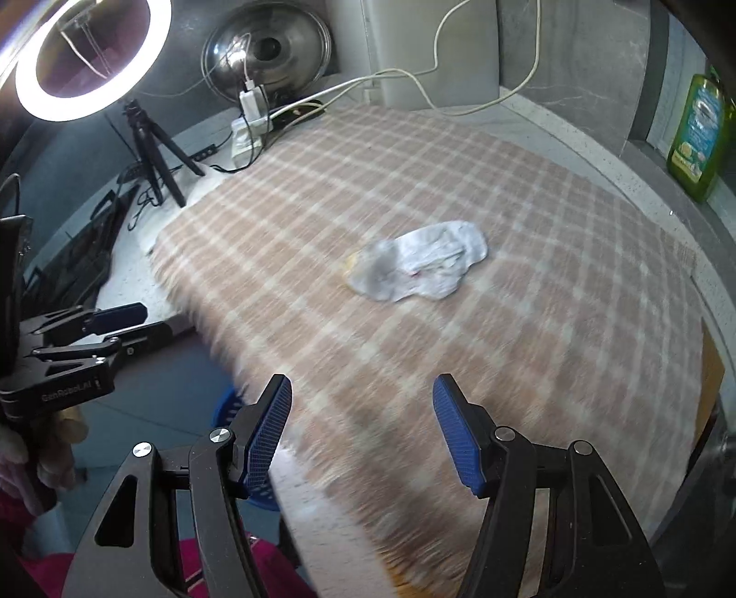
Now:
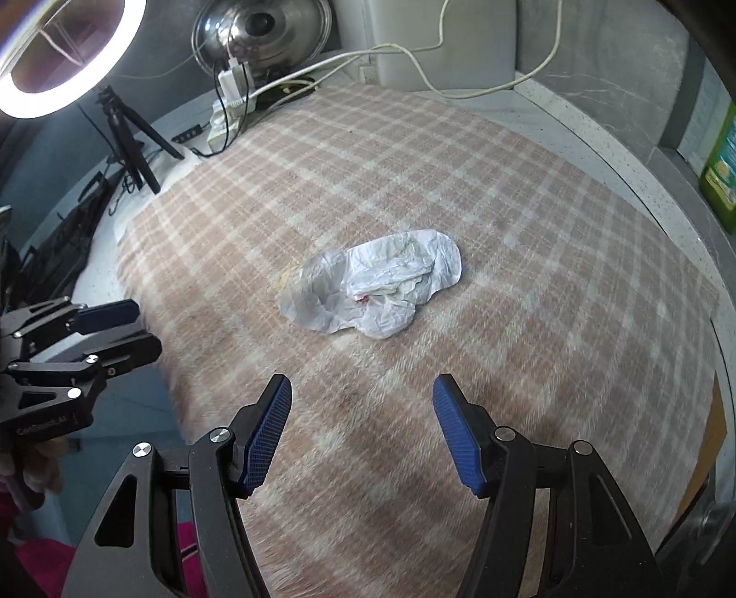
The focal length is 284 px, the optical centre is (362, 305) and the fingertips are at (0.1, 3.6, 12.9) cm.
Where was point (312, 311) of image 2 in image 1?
[377, 286]
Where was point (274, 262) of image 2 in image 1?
[330, 254]
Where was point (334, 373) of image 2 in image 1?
[407, 328]
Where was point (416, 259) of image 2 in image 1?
[451, 242]
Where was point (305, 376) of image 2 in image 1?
[381, 336]
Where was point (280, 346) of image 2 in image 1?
[352, 317]
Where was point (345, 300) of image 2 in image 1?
[401, 276]
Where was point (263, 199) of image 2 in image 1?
[305, 205]
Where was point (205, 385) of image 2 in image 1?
[282, 359]
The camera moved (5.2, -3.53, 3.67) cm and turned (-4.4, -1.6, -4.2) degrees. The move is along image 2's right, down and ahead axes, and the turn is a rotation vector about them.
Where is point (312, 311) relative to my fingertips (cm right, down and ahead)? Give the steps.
In image 1: (377, 286)
Lens distortion: small
With the camera's turn undone = (377, 286) rotated by (4.4, 1.6, 4.2) degrees = (387, 265)
Disparity in x = 387 - 312 = 75 px
Pixels from centre = 387 - 362 = 25 px
Depth = (focal length × move right - pixels from centre × move ahead) / disparity = (284 × 5.2 - 25 × 3.67) / 75 = (1476.8 - 91.75) / 75 = 1385.05 / 75 = 18.5 cm
Right of the camera = (x - centre x) × depth / focal length = (312 - 362) × 18.5 / 284 = -3.3 cm
Down from the camera = (y - centre y) × depth / focal length = (311 - 305) × 18.5 / 284 = 0.4 cm
Offset = (right, down, depth) - fingertips = (-3.3, 0.4, 18.5) - (0.1, 3.6, 12.9) = (-3.4, -3.2, 5.6) cm
Would the fingertips close on that exact spot? no
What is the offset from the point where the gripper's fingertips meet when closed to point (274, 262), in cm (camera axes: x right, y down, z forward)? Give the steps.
In image 1: (330, 254)
Lens distortion: small
With the camera's turn undone = (330, 254) rotated by (4.4, 1.6, 4.2) degrees = (342, 229)
Disparity in x = 342 - 274 = 68 px
Pixels from centre = 342 - 362 = -20 px
Depth = (focal length × move right - pixels from centre × move ahead) / disparity = (284 × 5.2 - (-20) × 3.67) / 68 = (1476.8 - (-73.4)) / 68 = 1550.2 / 68 = 22.8 cm
Right of the camera ≈ -7.4 cm
Down from the camera ≈ -3.6 cm
Offset = (right, down, depth) - fingertips = (-7.4, -3.6, 22.8) - (0.1, 3.6, 12.9) = (-7.5, -7.2, 9.9) cm
Would the fingertips close on that exact spot? no
